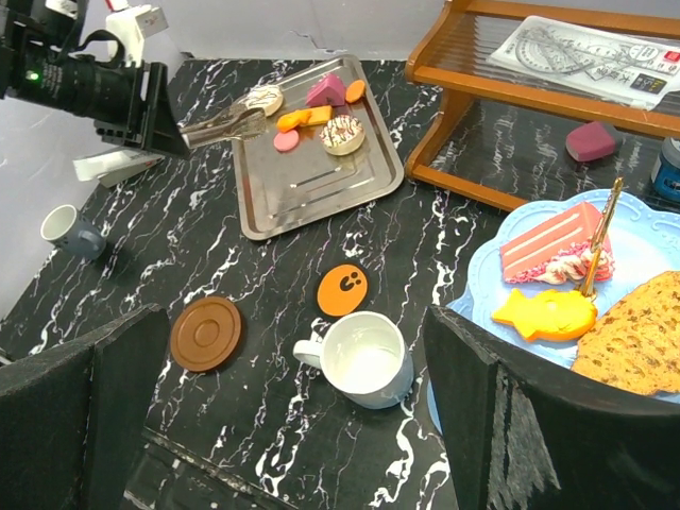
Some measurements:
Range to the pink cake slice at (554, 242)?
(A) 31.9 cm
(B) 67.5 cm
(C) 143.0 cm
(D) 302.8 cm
(A)
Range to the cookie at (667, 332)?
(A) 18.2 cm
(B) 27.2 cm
(B)
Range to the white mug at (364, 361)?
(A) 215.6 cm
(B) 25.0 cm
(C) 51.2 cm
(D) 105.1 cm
(C)
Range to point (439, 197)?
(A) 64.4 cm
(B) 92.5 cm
(A)
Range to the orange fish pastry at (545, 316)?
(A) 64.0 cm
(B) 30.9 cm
(B)
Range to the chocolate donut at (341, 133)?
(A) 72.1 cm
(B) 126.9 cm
(A)
